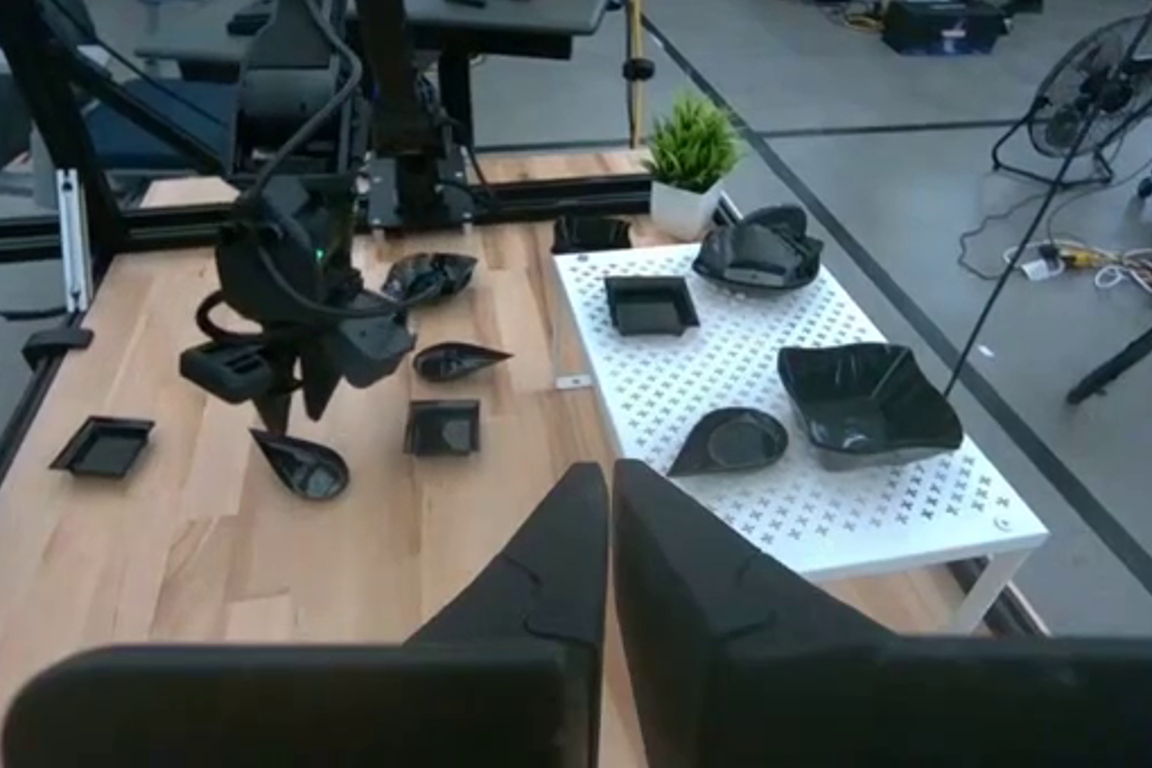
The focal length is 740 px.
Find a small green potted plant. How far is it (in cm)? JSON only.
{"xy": [694, 156], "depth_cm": 81.3}
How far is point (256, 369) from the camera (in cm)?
49.4
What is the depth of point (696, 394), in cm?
47.7
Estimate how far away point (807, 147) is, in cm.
314.9
